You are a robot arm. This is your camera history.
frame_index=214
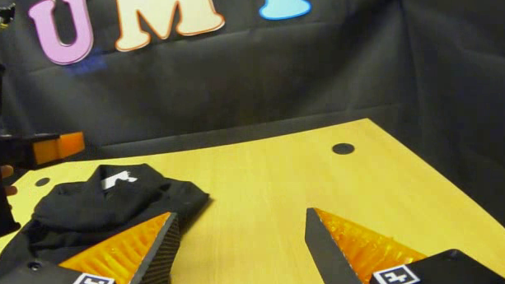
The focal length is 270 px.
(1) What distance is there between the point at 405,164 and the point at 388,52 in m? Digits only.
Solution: 0.576
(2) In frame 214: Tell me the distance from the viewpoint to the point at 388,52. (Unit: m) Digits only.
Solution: 0.840
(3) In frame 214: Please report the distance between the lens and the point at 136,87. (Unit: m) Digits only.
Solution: 0.839
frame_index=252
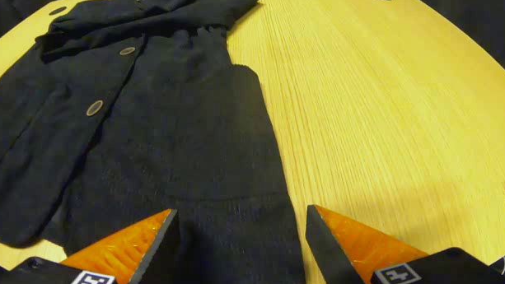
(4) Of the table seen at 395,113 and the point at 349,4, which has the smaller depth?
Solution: table seen at 395,113
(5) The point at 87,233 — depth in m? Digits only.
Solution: 0.160
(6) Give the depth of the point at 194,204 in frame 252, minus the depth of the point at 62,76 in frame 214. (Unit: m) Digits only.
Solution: -0.606
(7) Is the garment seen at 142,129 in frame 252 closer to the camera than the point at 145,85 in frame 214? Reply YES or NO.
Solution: YES
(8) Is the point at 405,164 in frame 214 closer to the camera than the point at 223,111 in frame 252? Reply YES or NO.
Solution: NO
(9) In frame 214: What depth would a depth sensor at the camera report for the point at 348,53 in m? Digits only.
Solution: 0.843
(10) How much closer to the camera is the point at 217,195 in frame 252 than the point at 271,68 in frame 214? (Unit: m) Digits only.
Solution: 0.658
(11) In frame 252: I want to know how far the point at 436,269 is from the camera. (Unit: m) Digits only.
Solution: 0.070
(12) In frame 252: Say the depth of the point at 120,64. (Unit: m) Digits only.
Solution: 0.293
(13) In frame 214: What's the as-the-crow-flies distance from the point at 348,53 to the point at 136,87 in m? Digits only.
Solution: 0.733
